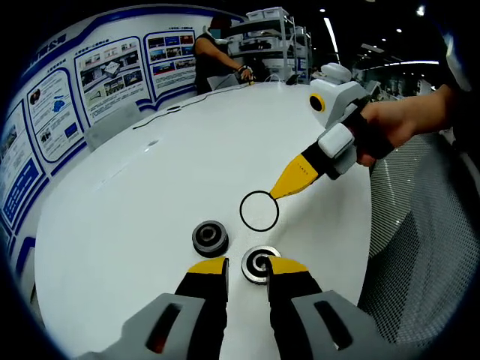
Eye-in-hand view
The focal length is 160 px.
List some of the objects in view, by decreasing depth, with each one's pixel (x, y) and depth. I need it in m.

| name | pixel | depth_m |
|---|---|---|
| black metal bearing | [210, 238] | 0.168 |
| black metal bearing | [254, 270] | 0.140 |

